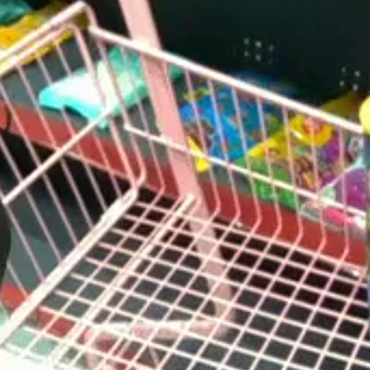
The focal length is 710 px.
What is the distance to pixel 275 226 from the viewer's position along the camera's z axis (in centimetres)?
84.7

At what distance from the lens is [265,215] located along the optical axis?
862 millimetres

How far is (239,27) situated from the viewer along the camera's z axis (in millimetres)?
1098

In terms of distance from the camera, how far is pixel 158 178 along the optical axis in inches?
36.45
